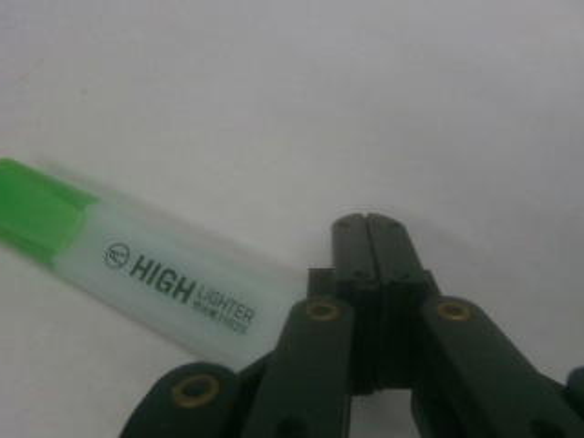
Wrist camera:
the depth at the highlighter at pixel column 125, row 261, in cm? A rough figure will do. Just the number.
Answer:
11
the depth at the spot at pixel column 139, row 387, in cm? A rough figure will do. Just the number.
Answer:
11
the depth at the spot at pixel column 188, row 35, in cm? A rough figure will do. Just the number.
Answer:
15
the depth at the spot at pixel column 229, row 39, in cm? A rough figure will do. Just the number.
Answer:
15
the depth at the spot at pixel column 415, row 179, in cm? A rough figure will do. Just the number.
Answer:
12
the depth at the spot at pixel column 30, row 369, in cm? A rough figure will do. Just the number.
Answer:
12
